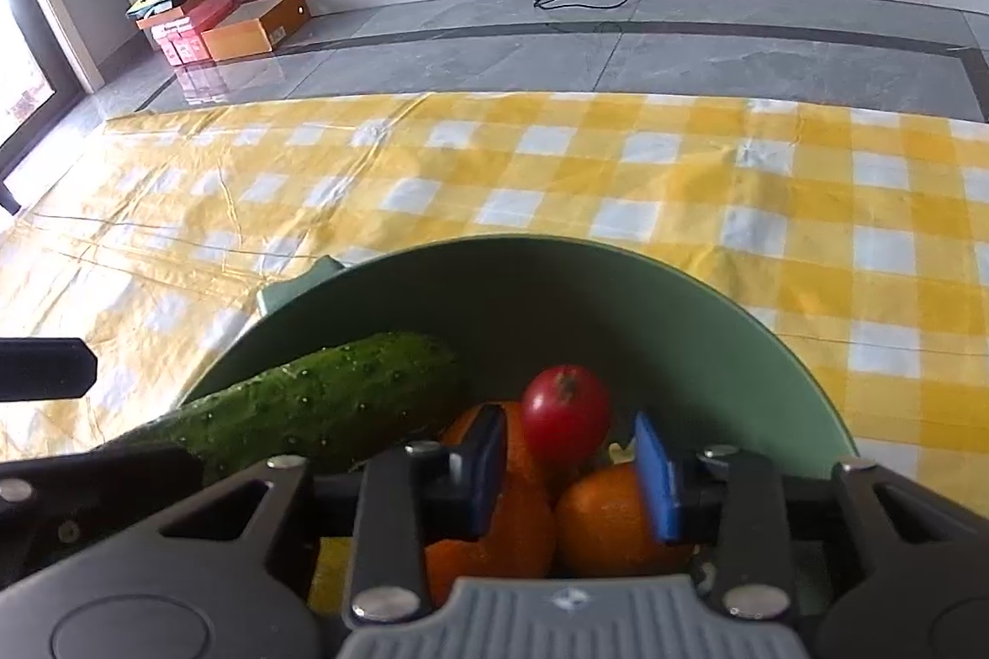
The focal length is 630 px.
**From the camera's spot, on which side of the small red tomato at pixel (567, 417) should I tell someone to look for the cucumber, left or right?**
left

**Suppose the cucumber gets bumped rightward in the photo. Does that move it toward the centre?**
yes

